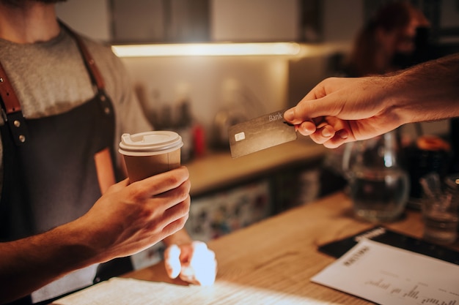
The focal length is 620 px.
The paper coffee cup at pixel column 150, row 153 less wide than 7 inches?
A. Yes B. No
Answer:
A
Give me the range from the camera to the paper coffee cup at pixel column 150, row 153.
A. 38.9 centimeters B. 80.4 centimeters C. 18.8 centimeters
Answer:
B
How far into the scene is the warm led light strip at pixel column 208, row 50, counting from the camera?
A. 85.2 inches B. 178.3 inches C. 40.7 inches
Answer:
A
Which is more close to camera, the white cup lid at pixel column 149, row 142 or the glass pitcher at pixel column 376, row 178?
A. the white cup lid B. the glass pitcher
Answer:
A
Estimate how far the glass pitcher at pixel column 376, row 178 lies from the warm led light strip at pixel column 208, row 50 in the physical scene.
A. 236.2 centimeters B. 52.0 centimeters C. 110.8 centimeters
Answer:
C
